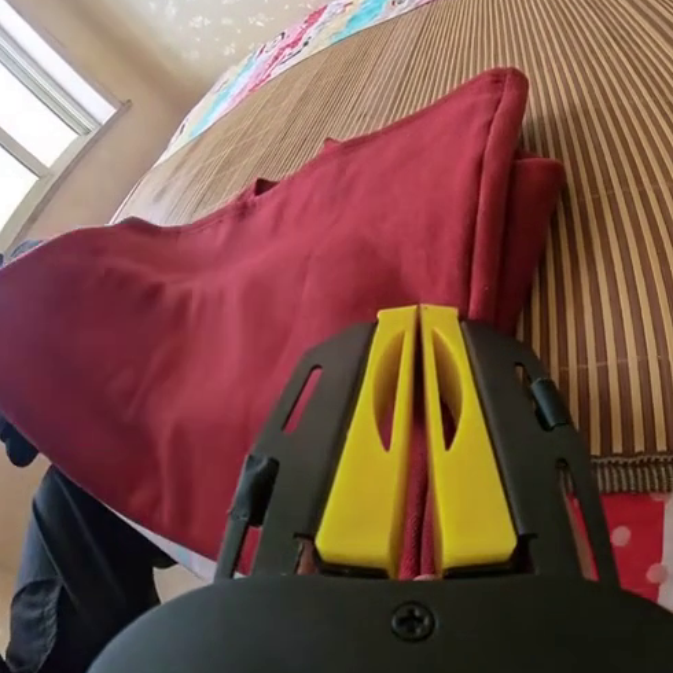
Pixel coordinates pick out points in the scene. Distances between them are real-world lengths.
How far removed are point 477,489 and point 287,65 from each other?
1.299 meters

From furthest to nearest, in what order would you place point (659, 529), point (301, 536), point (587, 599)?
point (659, 529) > point (301, 536) > point (587, 599)

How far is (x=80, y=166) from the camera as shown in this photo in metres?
1.887

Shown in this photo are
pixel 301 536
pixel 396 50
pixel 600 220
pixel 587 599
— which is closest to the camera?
pixel 587 599

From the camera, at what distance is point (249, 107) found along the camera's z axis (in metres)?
0.948

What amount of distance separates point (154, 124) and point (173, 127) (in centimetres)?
12.8

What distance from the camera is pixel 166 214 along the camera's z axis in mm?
840

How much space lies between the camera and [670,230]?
154 mm

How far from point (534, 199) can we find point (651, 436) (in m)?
0.146

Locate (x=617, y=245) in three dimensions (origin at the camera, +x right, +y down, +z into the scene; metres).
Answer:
(0.154, -0.052, 0.171)

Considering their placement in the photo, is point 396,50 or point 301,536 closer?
point 301,536

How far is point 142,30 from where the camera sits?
5.858 ft

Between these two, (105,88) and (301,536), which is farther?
(105,88)

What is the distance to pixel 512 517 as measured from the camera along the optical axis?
2.38 inches

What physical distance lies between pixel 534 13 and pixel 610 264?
1.573 feet

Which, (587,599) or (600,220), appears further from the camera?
(600,220)

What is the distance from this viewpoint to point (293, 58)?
1.035m

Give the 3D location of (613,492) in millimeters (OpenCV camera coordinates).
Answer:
(113, 67, 124)

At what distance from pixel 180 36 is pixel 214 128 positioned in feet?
4.677

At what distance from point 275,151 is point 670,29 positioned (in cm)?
58.1

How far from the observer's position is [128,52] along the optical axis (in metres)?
1.934

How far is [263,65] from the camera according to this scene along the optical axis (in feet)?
4.360

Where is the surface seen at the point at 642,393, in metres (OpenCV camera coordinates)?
(0.133, 0.026, 0.132)
